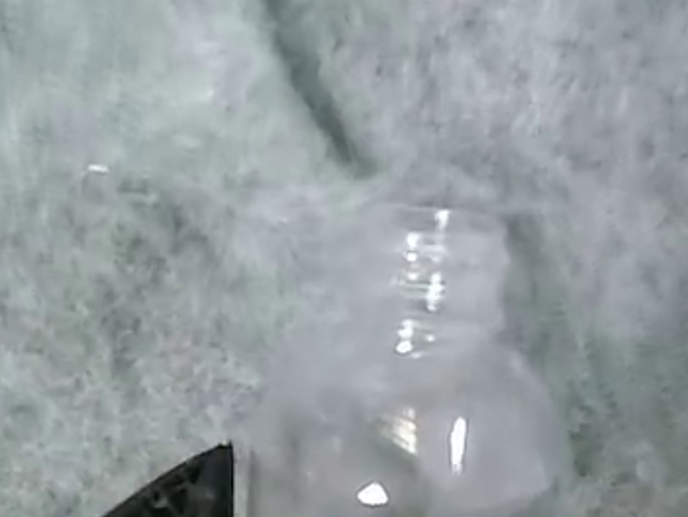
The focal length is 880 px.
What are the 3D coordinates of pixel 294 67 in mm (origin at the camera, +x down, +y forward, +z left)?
(-26, 124, 7)

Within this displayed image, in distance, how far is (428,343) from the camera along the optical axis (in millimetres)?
131

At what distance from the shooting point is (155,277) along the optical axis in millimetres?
128

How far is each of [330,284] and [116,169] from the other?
34mm

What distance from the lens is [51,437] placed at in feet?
0.43

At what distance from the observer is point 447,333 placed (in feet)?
0.44

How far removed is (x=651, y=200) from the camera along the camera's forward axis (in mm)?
133

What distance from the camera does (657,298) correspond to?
0.14 meters

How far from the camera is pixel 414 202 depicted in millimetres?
130

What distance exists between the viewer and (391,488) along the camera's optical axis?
0.13m

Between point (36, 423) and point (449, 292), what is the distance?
0.07 m

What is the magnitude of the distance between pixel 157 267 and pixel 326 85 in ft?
0.12

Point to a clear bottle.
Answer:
(400, 459)

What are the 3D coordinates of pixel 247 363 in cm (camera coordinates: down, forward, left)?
(1.6, 13.2, 1.5)

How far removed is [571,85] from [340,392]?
0.06m
